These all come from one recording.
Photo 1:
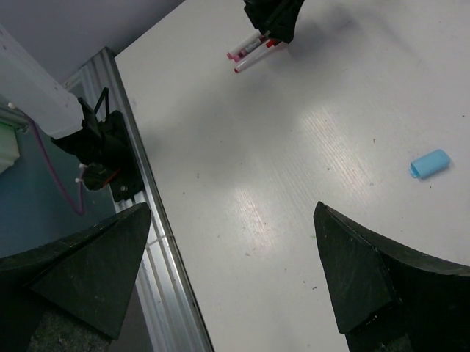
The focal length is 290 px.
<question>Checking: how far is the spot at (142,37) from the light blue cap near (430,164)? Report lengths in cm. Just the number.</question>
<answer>63.3</answer>
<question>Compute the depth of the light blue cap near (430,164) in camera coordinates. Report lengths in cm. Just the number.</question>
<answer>36.6</answer>
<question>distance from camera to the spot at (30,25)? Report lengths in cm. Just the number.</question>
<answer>59.0</answer>
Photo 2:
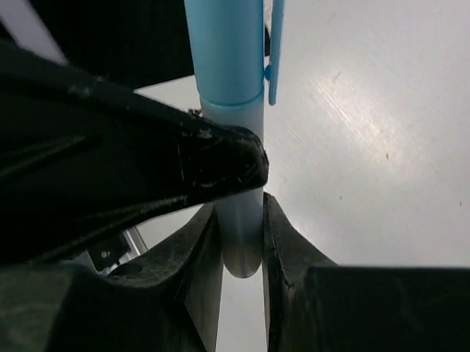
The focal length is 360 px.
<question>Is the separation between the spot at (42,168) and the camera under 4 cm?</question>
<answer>No.</answer>
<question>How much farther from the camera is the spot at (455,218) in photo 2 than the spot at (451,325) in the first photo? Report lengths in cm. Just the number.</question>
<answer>33.2</answer>
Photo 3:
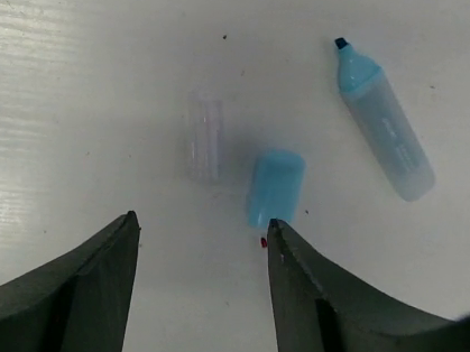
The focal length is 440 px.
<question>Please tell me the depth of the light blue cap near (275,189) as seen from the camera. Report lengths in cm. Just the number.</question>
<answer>22.2</answer>
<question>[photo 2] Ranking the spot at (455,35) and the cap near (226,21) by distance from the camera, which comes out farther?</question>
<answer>spot at (455,35)</answer>
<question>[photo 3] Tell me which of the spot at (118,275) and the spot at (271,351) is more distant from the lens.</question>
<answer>spot at (271,351)</answer>
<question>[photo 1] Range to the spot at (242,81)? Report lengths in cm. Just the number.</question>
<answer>52.6</answer>
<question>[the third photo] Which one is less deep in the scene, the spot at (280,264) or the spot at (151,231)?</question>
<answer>spot at (280,264)</answer>
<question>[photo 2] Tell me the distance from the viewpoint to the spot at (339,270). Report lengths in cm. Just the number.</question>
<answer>3.4</answer>
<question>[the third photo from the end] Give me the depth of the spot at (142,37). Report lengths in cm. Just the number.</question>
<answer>66.4</answer>
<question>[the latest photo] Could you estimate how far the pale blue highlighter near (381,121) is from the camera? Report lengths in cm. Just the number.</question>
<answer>23.5</answer>
